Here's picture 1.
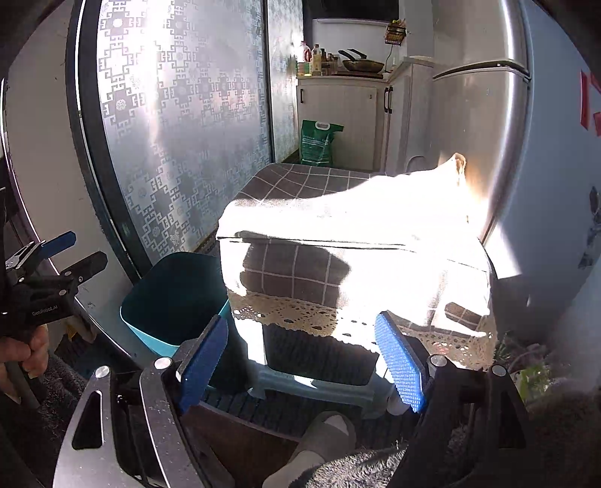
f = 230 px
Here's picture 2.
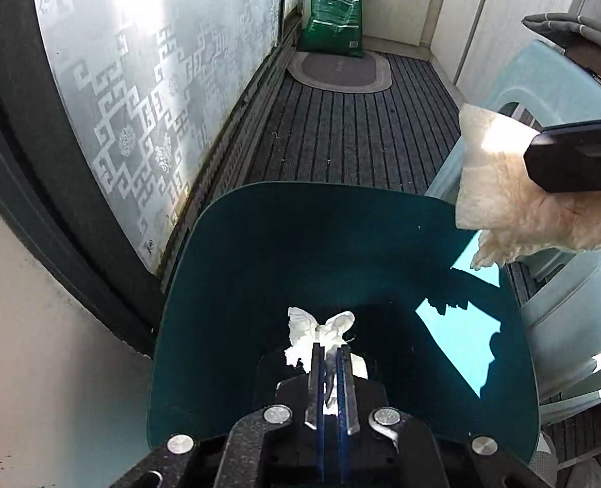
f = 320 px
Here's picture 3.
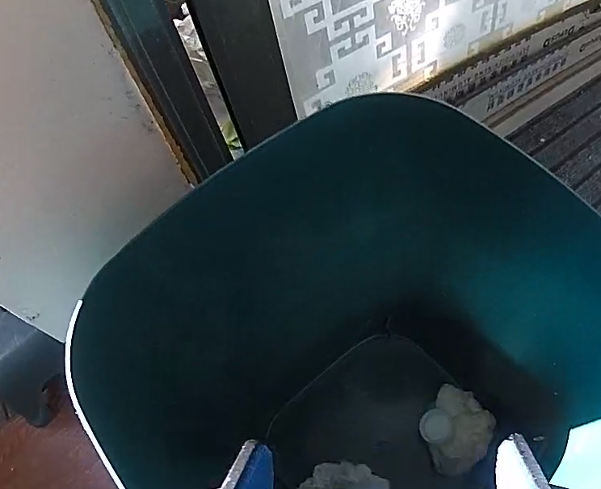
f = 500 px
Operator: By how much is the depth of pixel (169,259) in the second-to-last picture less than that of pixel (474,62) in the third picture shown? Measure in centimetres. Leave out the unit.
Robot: 8.4
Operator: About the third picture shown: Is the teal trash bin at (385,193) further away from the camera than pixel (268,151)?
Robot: yes
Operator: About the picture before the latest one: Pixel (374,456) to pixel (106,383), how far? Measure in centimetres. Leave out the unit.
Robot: 19.0
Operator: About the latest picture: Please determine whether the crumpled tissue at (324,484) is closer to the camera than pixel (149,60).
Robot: no
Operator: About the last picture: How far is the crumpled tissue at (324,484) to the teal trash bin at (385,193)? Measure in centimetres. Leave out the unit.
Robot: 25.4
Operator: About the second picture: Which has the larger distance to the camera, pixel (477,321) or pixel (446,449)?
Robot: pixel (477,321)
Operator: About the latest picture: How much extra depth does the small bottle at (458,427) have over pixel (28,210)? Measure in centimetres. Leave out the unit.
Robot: 15.9
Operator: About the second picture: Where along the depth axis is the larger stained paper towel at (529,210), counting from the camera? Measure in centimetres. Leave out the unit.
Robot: 7.8
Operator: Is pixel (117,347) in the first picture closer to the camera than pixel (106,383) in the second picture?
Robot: no
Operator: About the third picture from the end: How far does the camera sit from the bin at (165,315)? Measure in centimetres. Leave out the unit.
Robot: 48.0
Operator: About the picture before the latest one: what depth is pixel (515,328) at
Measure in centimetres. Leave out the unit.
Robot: 17.0
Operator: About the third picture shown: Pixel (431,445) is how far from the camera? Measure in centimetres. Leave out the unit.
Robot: 38.7
